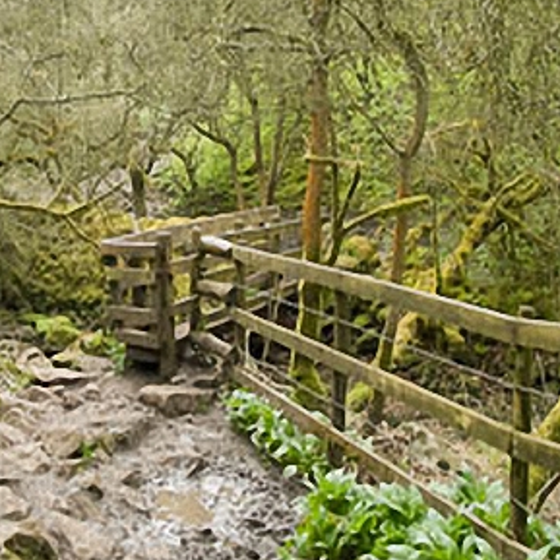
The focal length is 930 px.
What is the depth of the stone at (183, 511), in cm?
584.8
